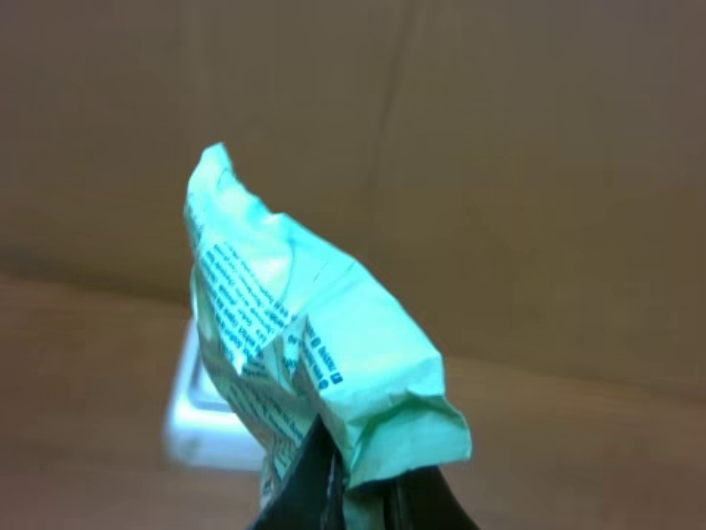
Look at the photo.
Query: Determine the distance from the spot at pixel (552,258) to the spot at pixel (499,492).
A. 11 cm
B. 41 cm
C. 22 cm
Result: C. 22 cm
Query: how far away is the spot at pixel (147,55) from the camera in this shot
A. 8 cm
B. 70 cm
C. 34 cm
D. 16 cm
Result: C. 34 cm
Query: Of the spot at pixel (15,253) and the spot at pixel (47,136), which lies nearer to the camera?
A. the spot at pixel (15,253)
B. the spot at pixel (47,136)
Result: B. the spot at pixel (47,136)
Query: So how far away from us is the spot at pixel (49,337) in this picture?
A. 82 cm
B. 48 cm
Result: B. 48 cm
